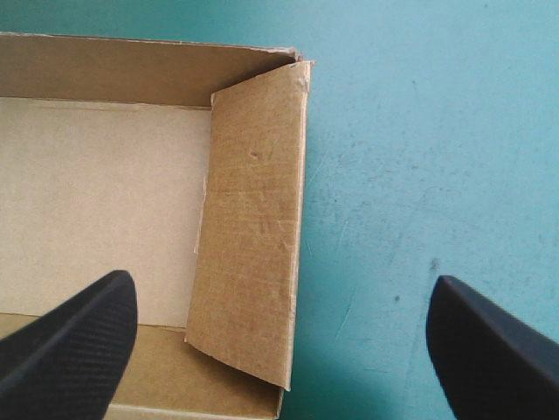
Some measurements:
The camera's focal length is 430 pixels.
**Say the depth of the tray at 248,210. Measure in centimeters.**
27.3 centimetres

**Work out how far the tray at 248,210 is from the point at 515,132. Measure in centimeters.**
22.1 centimetres

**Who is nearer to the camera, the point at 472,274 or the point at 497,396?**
the point at 497,396

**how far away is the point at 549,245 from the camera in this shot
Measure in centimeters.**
32.4 centimetres

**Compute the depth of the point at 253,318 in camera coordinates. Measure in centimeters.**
24.2 centimetres

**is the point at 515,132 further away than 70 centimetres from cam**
no

